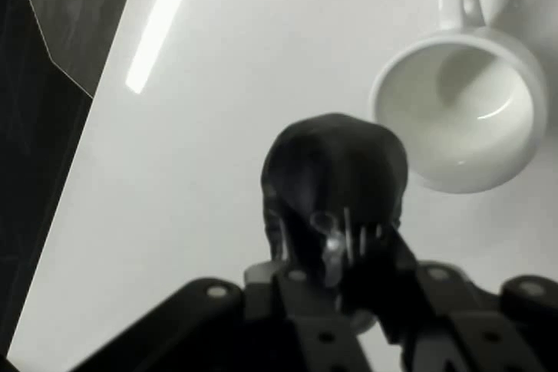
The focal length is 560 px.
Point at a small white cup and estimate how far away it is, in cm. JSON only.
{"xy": [460, 113], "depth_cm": 24.2}
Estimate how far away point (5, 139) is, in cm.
199.0
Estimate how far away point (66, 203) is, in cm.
46.5
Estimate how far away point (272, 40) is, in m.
0.29
